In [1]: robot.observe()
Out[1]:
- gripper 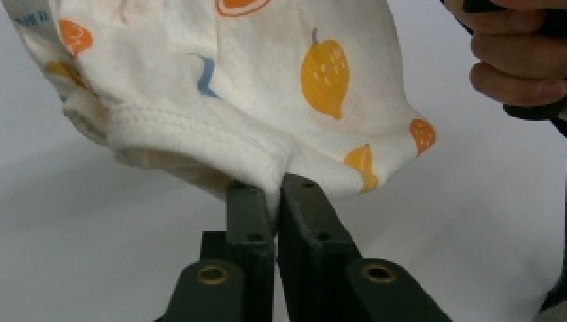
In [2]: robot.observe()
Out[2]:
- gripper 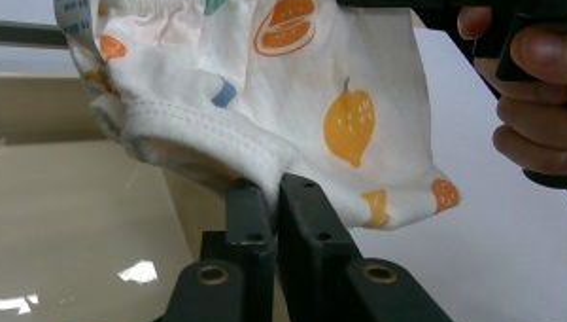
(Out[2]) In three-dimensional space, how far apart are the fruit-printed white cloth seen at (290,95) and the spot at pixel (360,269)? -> Roughly 92 millimetres.
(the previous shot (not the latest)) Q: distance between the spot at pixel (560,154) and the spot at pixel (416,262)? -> It's about 306 millimetres.
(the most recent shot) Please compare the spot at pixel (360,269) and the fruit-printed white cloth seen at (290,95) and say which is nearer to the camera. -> the spot at pixel (360,269)
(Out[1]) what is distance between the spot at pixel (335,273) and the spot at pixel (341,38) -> My estimate is 122 millimetres.
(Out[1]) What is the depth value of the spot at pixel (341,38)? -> Approximately 174 millimetres.
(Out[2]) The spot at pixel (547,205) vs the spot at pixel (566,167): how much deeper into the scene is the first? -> 426 millimetres, approximately.
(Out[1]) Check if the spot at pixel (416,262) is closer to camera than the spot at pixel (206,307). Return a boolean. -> false
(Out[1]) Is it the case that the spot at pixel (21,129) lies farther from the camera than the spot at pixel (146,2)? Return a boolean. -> true
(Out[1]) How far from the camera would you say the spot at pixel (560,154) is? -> 515 millimetres or so.
